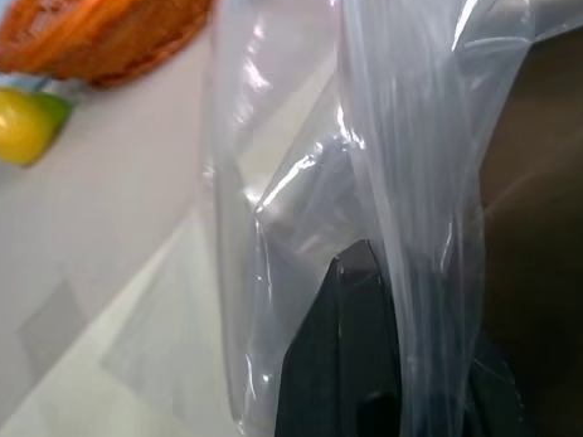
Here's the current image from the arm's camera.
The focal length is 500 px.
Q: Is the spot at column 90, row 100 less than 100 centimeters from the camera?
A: yes
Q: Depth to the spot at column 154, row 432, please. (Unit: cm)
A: From the viewpoint of this photo, the spot at column 154, row 432 is 18.9 centimeters away.
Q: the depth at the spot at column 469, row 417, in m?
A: From the lens, the spot at column 469, row 417 is about 0.061 meters away.
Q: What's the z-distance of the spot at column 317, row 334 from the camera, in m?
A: The distance from the camera to the spot at column 317, row 334 is 0.069 meters.
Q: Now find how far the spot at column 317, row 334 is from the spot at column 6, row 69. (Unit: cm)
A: The distance separating the spot at column 6, row 69 and the spot at column 317, row 334 is roughly 40.3 centimeters.
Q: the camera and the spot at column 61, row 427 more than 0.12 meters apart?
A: yes
